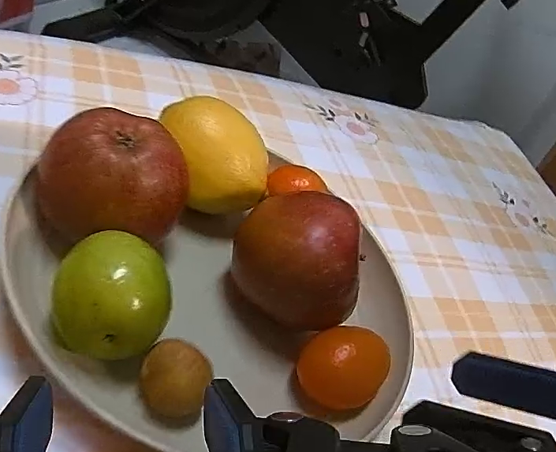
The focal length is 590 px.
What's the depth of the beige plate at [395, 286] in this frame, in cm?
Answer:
~30.1 centimeters
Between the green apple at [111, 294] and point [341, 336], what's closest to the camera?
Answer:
the green apple at [111, 294]
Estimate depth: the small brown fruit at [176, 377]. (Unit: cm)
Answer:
~20.4 centimeters
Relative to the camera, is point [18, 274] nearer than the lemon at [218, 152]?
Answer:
yes
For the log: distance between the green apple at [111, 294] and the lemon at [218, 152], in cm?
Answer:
~10.1 centimeters
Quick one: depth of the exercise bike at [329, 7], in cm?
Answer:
~121.2 centimeters
